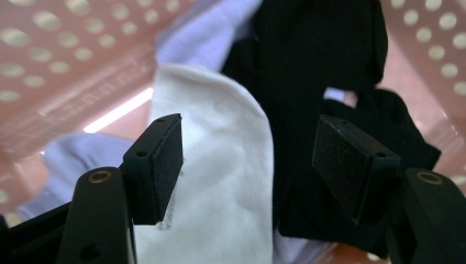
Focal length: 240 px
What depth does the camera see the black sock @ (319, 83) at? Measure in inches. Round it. about 6 inches
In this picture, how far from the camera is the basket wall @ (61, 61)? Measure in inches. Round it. about 5 inches
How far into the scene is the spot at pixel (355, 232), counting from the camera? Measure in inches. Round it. about 5 inches
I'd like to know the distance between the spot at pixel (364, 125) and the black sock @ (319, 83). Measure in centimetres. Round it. about 4 centimetres
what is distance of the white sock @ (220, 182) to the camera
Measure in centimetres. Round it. about 14 centimetres
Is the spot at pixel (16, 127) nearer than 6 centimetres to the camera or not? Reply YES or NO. NO
